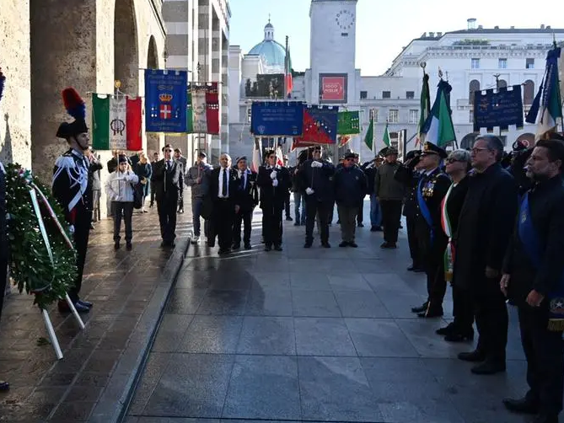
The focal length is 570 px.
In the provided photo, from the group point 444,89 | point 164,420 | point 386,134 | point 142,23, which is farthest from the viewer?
point 386,134

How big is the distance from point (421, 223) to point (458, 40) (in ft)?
261

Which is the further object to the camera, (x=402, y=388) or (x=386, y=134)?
(x=386, y=134)

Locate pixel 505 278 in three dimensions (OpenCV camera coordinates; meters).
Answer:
(1.70, 0.51, 4.39)

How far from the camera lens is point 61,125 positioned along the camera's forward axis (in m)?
6.26

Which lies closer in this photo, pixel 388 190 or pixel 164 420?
pixel 164 420

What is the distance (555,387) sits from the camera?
399 cm

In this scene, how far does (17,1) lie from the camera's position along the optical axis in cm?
746

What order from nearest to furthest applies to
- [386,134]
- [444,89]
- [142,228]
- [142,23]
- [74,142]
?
[74,142] → [444,89] → [142,228] → [142,23] → [386,134]

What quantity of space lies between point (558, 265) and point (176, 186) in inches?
327

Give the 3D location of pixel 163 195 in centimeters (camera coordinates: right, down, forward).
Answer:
(-234, -32, 1108)

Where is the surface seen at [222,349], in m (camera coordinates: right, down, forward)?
(-0.57, 1.33, 5.47)

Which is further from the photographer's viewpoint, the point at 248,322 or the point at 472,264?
the point at 248,322

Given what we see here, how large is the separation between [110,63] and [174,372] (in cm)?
1107

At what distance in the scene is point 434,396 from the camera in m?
4.54

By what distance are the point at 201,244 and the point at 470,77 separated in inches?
2769

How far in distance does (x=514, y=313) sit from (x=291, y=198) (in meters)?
19.2

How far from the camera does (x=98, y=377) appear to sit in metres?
4.43

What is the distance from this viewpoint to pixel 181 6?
30.7 m

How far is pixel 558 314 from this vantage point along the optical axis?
3975 millimetres

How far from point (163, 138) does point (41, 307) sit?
17718mm

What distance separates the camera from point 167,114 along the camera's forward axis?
12877mm

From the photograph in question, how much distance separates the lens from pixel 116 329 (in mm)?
5650
